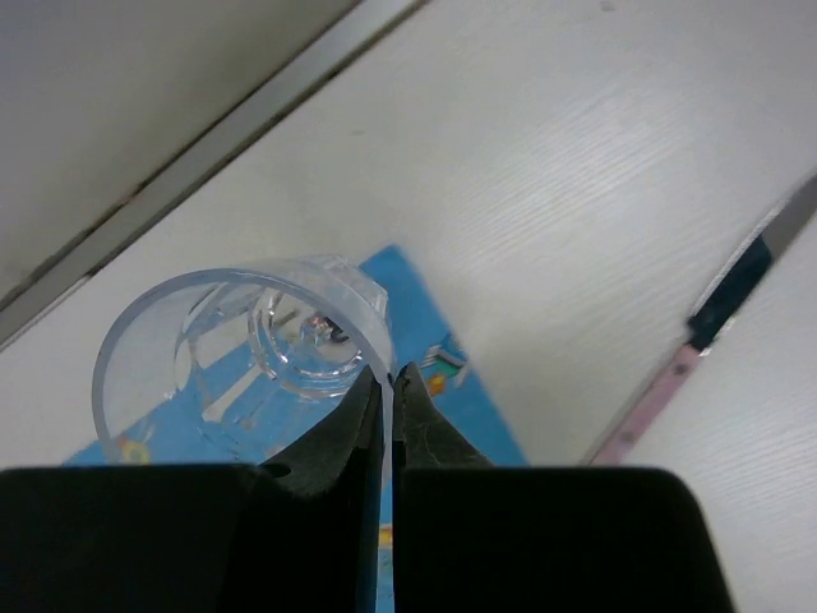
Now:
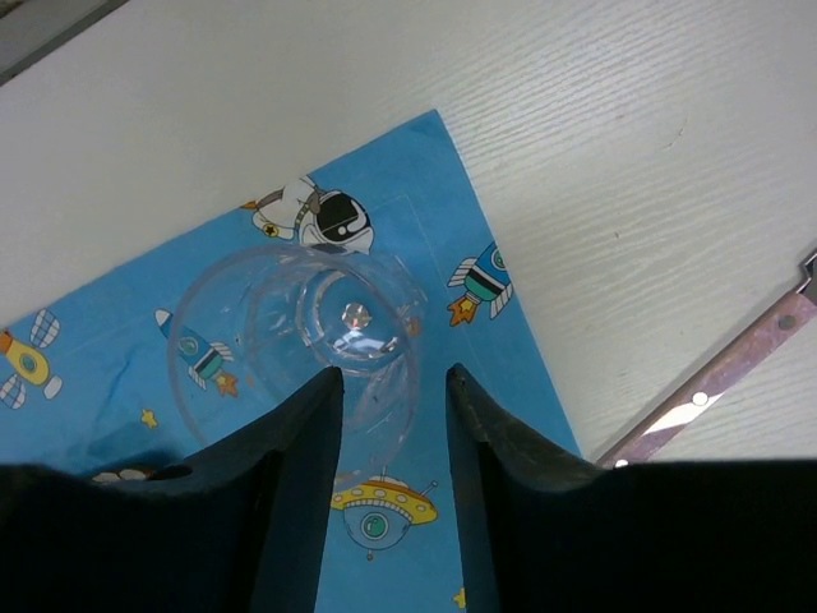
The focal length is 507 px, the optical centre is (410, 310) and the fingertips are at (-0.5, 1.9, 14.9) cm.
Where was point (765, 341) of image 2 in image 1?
[667, 385]
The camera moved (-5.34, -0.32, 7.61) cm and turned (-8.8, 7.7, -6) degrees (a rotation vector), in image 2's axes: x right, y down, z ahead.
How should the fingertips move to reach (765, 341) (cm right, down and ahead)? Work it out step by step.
Match in image 1: (667, 385)
Lens distortion: small
Without the rotation = (667, 385) rotated by (8.8, -7.7, 6) degrees = (579, 326)
Parallax in x = 579 - 765 = -186 px
Pixels from centre = 579 - 410 = 169 px
Depth = (focal length · move right - pixels from centre · move ahead) / parallax = (507 · (-5.34) - 169 · 7.61) / (-186) = (-2707.38 - 1286.09) / (-186) = -3993.47 / (-186) = 21.5 cm
Right of the camera ≈ 15.3 cm
Down from the camera ≈ 1.3 cm
Offset = (right, down, depth) - fingertips = (15.3, 1.3, 21.5) - (-0.5, 1.9, 14.9) = (15.8, -0.6, 6.6) cm
If I closed now, would that point be between the fingertips? no
